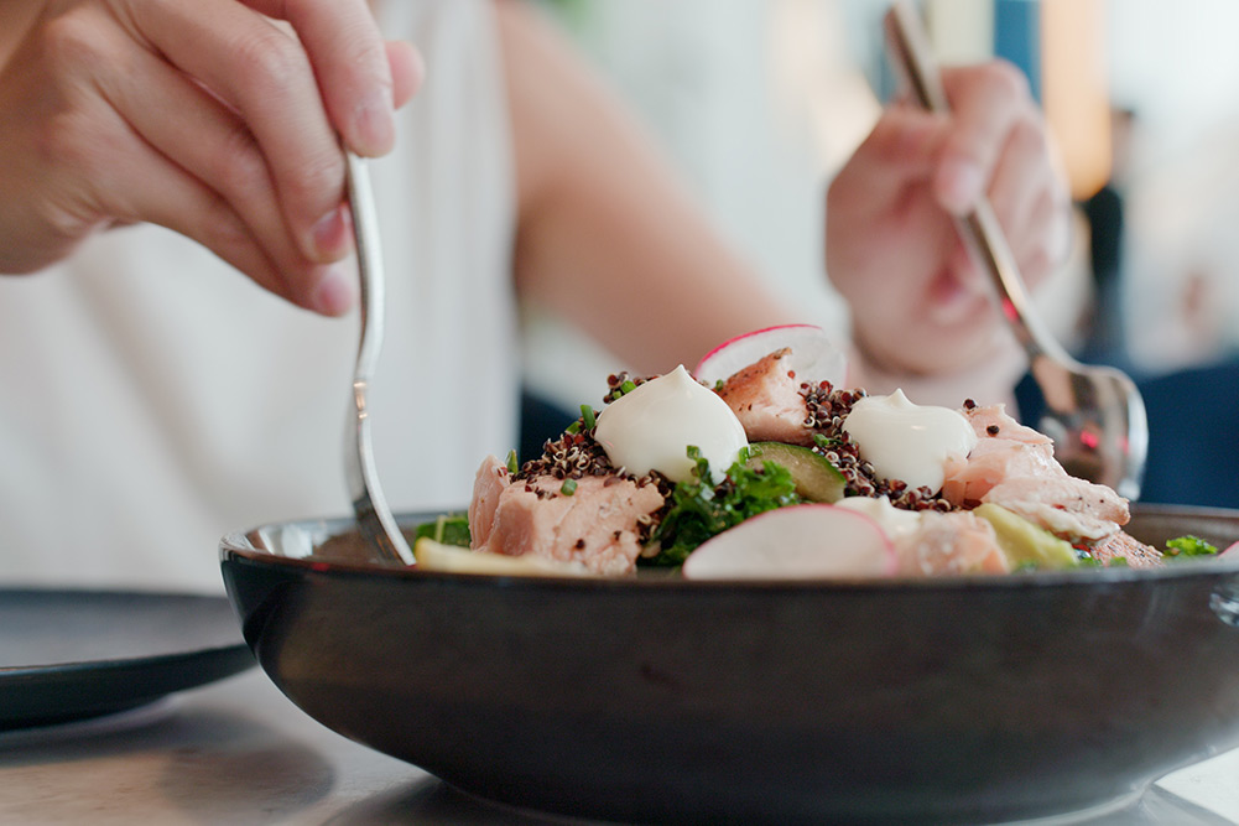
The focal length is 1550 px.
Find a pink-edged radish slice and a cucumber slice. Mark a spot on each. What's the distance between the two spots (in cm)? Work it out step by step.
Pink-edged radish slice: at (797, 547), depth ≈ 26.5 cm
Cucumber slice: at (802, 471), depth ≈ 31.6 cm
Difference across the image ≈ 1.3 cm
Depth difference = 31.6 − 26.5 = 5.1 cm
Distance = √(difference across the image² + depth difference²) = √(1.3² + 5.1²) = 5.3 cm
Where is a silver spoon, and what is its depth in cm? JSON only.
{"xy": [363, 372], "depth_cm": 39.8}
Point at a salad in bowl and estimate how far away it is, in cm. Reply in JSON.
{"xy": [786, 487], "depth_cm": 29.9}
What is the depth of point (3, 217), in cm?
42.5
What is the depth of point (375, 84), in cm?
37.3
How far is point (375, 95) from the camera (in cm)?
37.4
